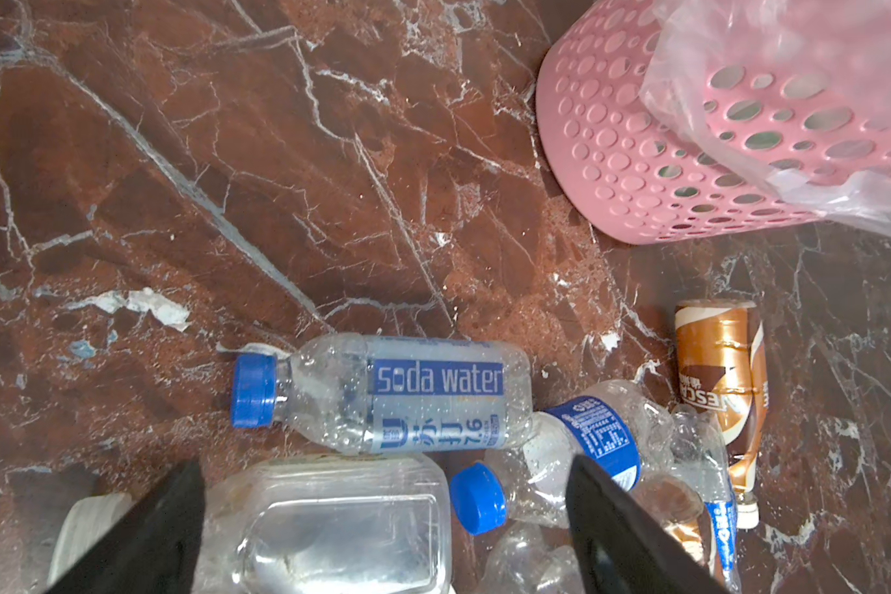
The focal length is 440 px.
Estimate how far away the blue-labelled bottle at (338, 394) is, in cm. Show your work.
Physical size ≈ 15.7 cm
Edges: (233, 394), (531, 394)
Apparent size = 531 - 233 = 298 px
Distance from the camera = focal length * physical size / apparent size = 440 * 15.7 / 298 = 23.2 cm
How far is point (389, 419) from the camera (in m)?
0.213
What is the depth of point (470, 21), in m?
0.375
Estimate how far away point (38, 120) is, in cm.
22.5
